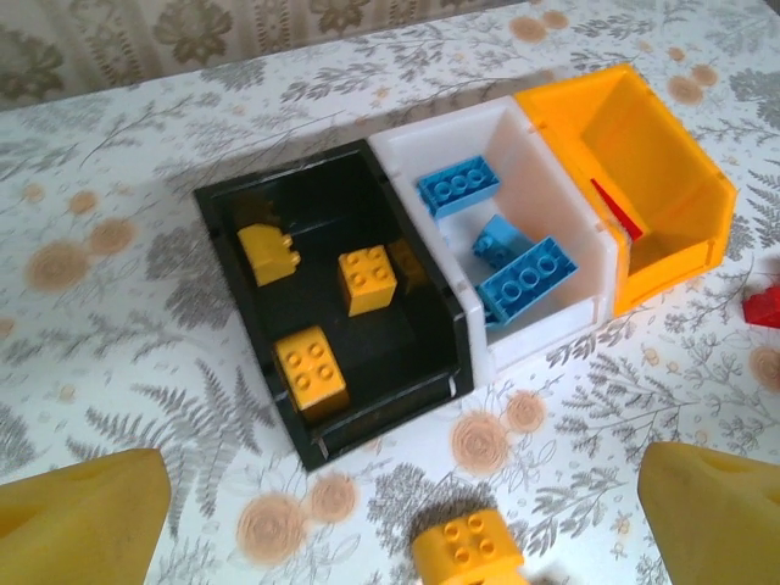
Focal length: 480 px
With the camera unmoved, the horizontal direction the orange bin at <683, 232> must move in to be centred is left.
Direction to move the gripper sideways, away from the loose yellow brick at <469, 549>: left.
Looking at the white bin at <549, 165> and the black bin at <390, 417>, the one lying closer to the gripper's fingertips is the black bin.
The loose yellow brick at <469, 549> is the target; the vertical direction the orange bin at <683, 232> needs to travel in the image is down.
